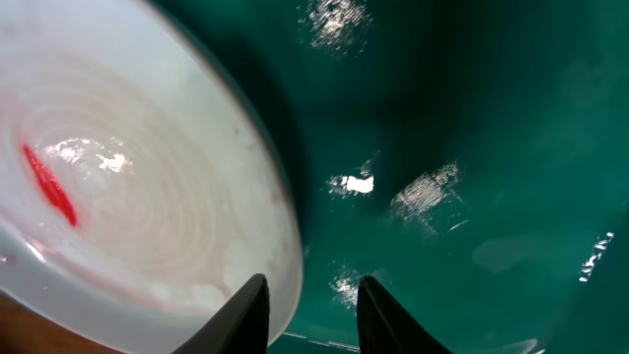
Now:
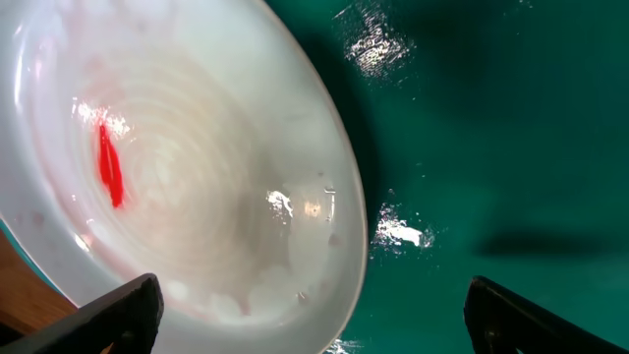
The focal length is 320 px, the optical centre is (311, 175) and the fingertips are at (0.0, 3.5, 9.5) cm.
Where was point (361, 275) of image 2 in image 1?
[297, 232]
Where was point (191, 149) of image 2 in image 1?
[115, 150]
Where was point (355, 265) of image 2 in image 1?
[293, 220]
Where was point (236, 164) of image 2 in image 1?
[162, 152]
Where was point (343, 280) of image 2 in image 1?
[294, 237]
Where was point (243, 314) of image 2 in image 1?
[226, 296]
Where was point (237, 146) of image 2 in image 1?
[158, 135]
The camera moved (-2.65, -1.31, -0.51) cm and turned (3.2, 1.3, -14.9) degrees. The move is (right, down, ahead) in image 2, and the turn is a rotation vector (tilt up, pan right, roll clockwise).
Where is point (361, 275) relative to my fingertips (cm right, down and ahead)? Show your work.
In image 1: (297, 232)
Lens distortion: small
Corrected for the turn = (297, 232) rotated by (-3.2, -1.3, 14.9) degrees = (273, 244)
Parallax in x = 273 - 361 = -88 px
Pixels from centre = 273 - 311 = -38 px
Depth = (focal length * move right - pixels from centre * move ahead) / parallax = (320 * (-2.65) - (-38) * (-0.51)) / (-88) = (-848 - 19.38) / (-88) = -867.38 / (-88) = 9.9 cm
Right of the camera = (x - centre x) * depth / focal length = (361 - 311) * 9.9 / 320 = 1.5 cm
Down from the camera = (y - centre y) * depth / focal length = (275 - 175) * 9.9 / 320 = 3.1 cm
Offset = (right, down, depth) - fingertips = (1.5, 3.1, 9.9) - (0.0, 3.5, 9.5) = (1.5, -0.4, 0.4) cm
If I closed now, would that point be between the fingertips? maybe
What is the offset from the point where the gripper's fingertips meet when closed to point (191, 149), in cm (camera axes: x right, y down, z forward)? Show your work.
In image 1: (115, 150)
Lens distortion: small
Corrected for the turn = (115, 150) rotated by (-3.2, -1.3, 14.9) degrees = (117, 117)
Parallax in x = 117 - 191 = -74 px
Pixels from centre = 117 - 311 = -194 px
Depth = (focal length * move right - pixels from centre * move ahead) / parallax = (320 * (-2.65) - (-194) * (-0.51)) / (-74) = (-848 - 98.94) / (-74) = -946.94 / (-74) = 12.8 cm
Right of the camera = (x - centre x) * depth / focal length = (191 - 311) * 12.8 / 320 = -4.8 cm
Down from the camera = (y - centre y) * depth / focal length = (149 - 175) * 12.8 / 320 = -1.0 cm
Offset = (right, down, depth) - fingertips = (-4.8, -1.0, 12.8) - (0.0, 3.5, 9.5) = (-4.8, -4.5, 3.3) cm
If I closed now, would that point be between the fingertips? no
